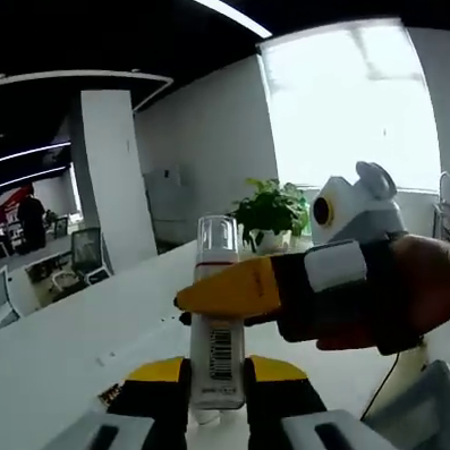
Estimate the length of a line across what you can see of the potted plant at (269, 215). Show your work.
Real span ≈ 31.9 cm
Edges: (240, 201), (300, 231)
Span in pixels = √((300 - 240)² + (231 - 201)²) = 67 px
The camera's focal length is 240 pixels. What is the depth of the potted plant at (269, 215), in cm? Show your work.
Depth = focal length × real span / span in pixels = 240 × 31.9 / 67 = 114.3 cm
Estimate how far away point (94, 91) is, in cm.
229.2
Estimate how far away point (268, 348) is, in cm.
53.8
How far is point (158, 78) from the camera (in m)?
2.646
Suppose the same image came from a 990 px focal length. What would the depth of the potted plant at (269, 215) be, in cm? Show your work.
Depth = focal length × real span / span in pixels = 990 × 31.9 / 67 = 471.4 cm
